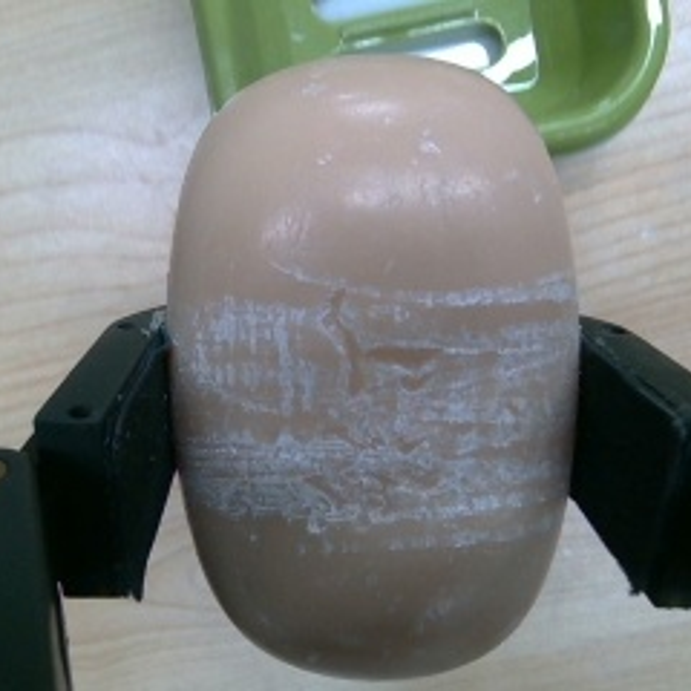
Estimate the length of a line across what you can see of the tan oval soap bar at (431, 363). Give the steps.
Real size: about 5.0 cm
Endpoints: (174, 379), (576, 354)
Apparent size = sqrt((576 - 174)^2 + (379 - 354)^2) = 403 px
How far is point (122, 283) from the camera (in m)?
0.170
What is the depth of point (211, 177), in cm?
7.6
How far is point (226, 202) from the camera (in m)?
0.074
